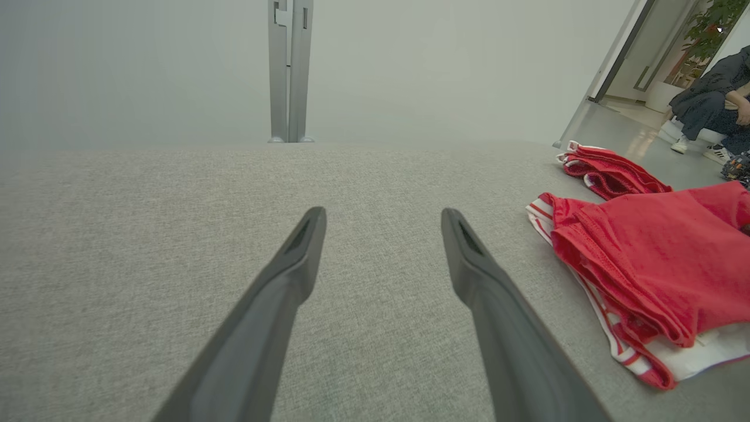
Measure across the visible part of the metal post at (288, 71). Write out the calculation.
True size ≈ 7.6 cm
Edges: (269, 71), (308, 71)
Size in the image = 308 − 269 = 39 px
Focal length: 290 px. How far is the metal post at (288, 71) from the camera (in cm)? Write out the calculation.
Depth = focal length × true size / size in the image = 290 × 7.6 / 39 = 56.5 cm
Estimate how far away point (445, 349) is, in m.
0.167
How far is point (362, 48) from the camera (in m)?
0.604
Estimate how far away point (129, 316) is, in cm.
14.6
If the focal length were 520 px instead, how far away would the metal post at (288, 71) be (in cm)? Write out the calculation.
Depth = focal length × true size / size in the image = 520 × 7.6 / 39 = 101.3 cm
